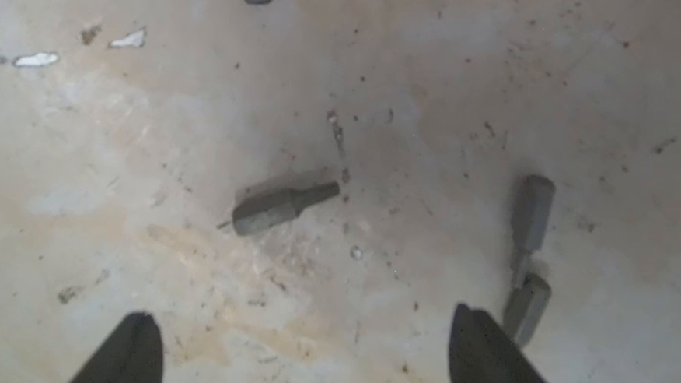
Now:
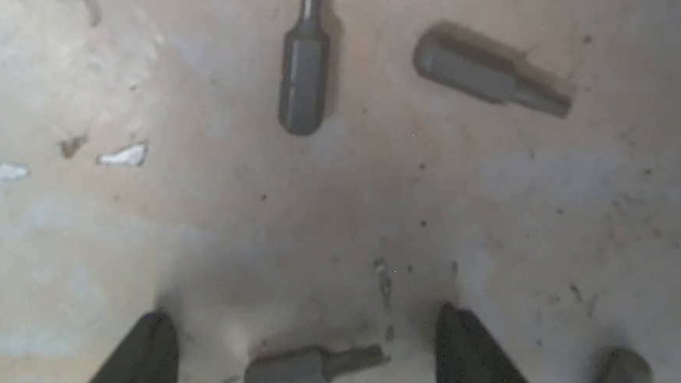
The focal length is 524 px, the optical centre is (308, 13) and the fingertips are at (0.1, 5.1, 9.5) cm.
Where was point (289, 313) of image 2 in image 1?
[264, 163]
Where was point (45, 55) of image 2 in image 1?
out of view
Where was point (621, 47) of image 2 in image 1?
out of view
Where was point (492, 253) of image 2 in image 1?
[418, 100]
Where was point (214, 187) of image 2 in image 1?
[199, 61]
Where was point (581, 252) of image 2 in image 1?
[489, 94]
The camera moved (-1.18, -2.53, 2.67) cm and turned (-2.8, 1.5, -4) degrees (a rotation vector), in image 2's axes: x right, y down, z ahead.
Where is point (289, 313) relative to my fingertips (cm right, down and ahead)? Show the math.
Match in image 1: (264, 163)
Lens distortion: small
Without the rotation = (264, 163) rotated by (2.8, -1.5, 4) degrees = (241, 132)
Parallax in y = 132 − 313 = -181 px
Pixels from centre = 132 − 13 = 119 px
Depth = (focal length × move down − pixels from centre × move ahead) / parallax = (524 × (-2.53) − 119 × 2.67) / (-181) = (-1325.72 − 317.73) / (-181) = -1643.45 / (-181) = 9.1 cm
Right of the camera ≈ -0.3 cm
Down from the camera ≈ 4.8 cm
Offset = (right, down, depth) − fingertips = (-0.3, 4.8, 9.1) − (0.1, 5.1, 9.5) = (-0.4, -0.3, -0.4) cm
Between the fingers? yes
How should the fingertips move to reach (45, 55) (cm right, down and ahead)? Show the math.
Match in image 1: out of view, so can't triangulate
Estimated depth ≈ 8.4 cm
Right of the camera = (x − centre x) × depth / focal length = (45 − 308) × 8.4 / 524 = -4.2 cm
Down from the camera = (y − centre y) × depth / focal length = (55 − 13) × 8.4 / 524 = 0.7 cm
Offset = (right, down, depth) − fingertips = (-4.2, 0.7, 8.4) − (0.1, 5.1, 9.5) = (-4.3, -4.4, -1.1) cm
Between the fingers? no
